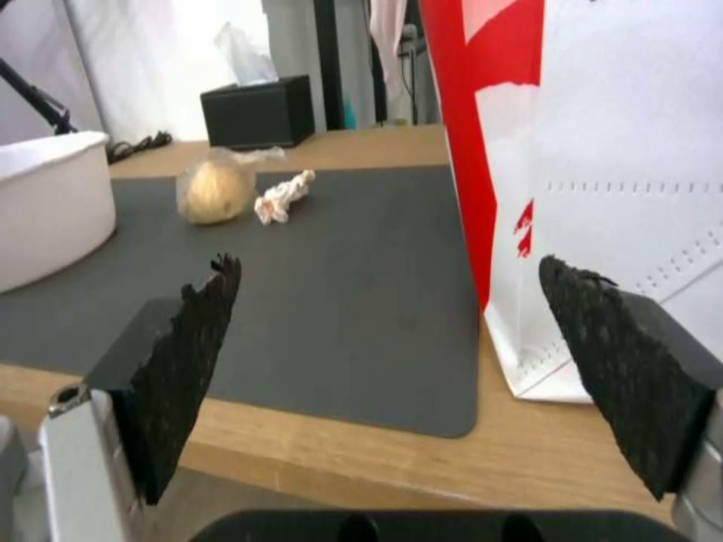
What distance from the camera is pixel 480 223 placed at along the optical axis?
218mm

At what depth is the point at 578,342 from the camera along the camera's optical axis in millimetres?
104

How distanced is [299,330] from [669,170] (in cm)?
23.0

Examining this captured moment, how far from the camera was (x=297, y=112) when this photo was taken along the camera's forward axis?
73.9 cm

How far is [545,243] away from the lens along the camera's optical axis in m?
0.182

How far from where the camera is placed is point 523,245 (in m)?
0.189

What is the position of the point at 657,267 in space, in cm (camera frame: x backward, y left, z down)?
(-16.9, -13.6, -0.1)

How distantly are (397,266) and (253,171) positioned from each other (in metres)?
0.254

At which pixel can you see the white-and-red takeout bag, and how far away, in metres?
(603,150), 0.161 metres

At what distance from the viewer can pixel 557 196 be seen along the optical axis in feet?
0.569

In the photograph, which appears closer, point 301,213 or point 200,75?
point 301,213

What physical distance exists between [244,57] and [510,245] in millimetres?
693

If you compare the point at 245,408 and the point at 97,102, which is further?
the point at 97,102

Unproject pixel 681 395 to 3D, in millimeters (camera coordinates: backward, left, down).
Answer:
(-73, -64, 19)

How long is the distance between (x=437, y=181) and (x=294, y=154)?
0.291 metres

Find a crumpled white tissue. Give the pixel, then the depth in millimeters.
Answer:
(285, 196), 440 millimeters

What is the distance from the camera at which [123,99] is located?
959mm

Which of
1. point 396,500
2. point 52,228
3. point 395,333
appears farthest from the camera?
point 52,228

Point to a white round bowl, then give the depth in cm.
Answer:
[45,204], 37.7 cm

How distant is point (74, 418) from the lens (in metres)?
0.065
